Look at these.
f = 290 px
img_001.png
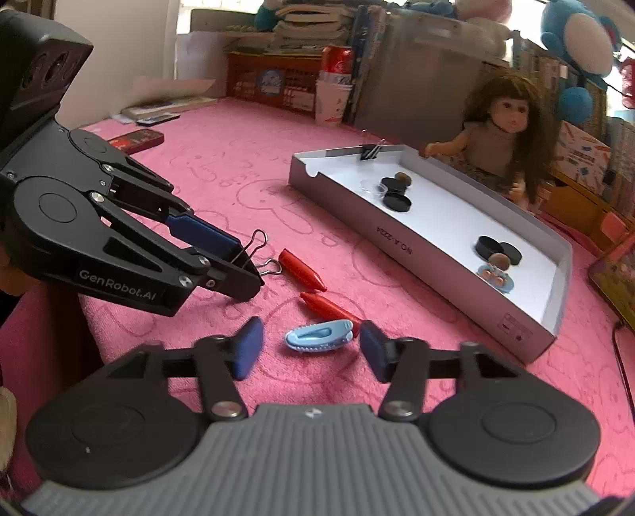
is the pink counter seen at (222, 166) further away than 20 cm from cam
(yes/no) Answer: Yes
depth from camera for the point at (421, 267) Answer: 22.4 cm
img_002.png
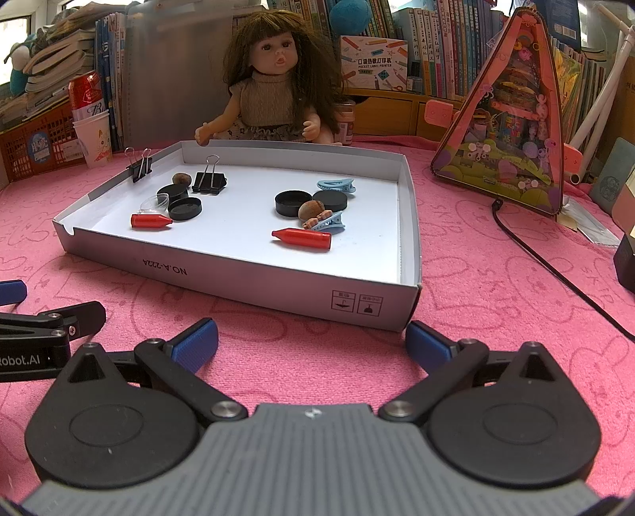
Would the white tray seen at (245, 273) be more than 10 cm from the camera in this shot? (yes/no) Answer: Yes
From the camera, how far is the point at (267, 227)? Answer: 24.7 cm
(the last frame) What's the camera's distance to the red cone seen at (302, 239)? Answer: 21.9 cm
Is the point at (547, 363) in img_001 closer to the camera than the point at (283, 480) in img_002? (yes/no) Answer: No
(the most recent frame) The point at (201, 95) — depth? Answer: 44.2 cm
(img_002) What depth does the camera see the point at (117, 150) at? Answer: 46.2 cm
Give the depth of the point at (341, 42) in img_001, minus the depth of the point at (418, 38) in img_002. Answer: 13.9 cm
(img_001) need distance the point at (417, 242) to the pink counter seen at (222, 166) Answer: 25.5 cm
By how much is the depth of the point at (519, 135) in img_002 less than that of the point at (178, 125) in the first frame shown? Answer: 22.0 cm
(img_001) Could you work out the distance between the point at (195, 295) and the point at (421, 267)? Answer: 17.0 cm
